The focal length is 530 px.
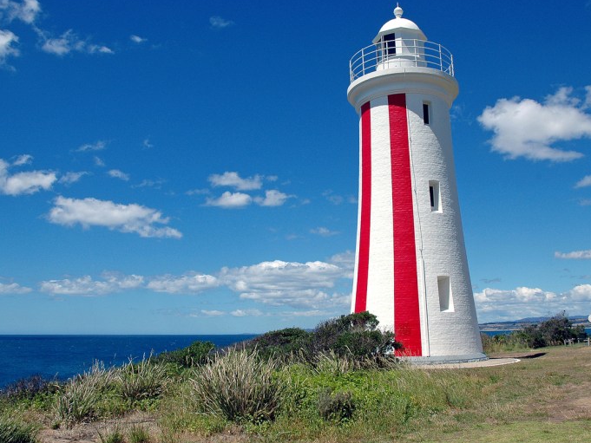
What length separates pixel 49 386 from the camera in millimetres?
13562

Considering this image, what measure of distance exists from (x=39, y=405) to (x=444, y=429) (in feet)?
29.5

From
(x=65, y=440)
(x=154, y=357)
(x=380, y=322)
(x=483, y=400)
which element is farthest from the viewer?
(x=380, y=322)

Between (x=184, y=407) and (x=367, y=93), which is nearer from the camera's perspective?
(x=184, y=407)

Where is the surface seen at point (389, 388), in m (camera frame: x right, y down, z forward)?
(2.02, 3.60, 11.37)

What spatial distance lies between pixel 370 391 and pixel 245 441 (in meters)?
3.37

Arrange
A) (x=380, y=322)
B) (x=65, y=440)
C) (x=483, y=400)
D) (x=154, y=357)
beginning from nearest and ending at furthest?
(x=65, y=440) → (x=483, y=400) → (x=154, y=357) → (x=380, y=322)

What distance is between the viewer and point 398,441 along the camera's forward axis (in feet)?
28.2

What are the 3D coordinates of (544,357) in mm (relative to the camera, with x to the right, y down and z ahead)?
(9765, 5337, 20612)

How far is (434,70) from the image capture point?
67.1 feet

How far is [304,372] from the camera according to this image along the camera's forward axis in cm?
1313

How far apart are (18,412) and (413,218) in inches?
545

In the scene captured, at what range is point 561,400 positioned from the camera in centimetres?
1127

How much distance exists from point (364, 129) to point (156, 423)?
48.7 ft

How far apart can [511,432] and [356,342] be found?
24.0 ft

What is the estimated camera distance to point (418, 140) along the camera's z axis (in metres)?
20.4

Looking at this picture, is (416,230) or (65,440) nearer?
(65,440)

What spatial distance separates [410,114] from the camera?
20502mm

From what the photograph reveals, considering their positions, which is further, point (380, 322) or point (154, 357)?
point (380, 322)

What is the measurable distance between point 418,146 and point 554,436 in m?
13.6

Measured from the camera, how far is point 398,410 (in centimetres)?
1021

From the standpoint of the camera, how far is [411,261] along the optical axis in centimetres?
1935

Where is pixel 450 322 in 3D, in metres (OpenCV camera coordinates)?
(5.65, 3.69, 19.19)
